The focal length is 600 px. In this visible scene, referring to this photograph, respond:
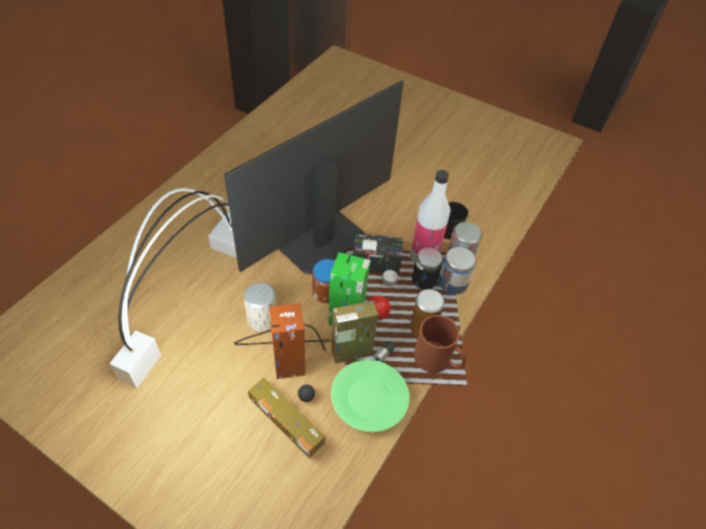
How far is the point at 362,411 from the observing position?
1343 mm

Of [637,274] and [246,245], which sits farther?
[637,274]

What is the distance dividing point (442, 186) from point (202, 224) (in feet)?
2.26

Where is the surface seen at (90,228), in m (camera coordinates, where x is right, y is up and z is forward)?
(-1.091, 0.151, 2.450)

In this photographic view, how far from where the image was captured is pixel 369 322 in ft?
4.32

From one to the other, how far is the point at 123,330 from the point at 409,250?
771 millimetres

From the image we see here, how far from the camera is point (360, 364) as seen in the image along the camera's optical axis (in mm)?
1403

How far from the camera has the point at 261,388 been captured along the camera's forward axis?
1.33m

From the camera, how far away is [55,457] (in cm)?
124.2

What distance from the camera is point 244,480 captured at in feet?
4.06

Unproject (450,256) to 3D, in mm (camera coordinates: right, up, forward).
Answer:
(242, 20, 1509)

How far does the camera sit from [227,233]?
1.59m

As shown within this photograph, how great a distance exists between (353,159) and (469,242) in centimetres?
36.4

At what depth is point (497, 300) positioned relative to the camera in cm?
232.9

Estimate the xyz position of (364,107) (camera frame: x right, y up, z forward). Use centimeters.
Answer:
(2.6, 37.3, 142.6)

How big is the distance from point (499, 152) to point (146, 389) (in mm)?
1279

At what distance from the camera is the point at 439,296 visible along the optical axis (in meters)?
1.41

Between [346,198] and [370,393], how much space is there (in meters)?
0.54

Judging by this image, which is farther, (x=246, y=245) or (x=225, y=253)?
(x=225, y=253)

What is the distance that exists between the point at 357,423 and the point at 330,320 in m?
0.27

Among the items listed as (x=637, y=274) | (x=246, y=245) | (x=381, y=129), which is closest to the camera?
(x=246, y=245)

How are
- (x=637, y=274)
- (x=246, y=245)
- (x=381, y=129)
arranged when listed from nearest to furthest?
(x=246, y=245), (x=381, y=129), (x=637, y=274)
